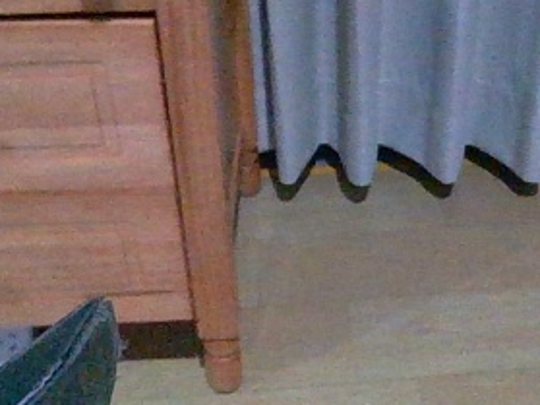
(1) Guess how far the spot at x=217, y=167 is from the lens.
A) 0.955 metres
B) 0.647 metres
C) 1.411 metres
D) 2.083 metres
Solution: B)
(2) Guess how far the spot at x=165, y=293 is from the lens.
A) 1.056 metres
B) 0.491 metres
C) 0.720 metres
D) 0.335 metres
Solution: C)
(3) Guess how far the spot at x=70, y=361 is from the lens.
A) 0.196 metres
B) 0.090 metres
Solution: B)
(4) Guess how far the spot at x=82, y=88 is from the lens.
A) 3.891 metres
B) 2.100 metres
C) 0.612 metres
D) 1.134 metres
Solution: C)
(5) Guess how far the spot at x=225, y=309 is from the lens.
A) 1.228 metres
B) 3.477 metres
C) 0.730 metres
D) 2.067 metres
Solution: C)
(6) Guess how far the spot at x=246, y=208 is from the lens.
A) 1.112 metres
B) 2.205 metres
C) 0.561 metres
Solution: A)
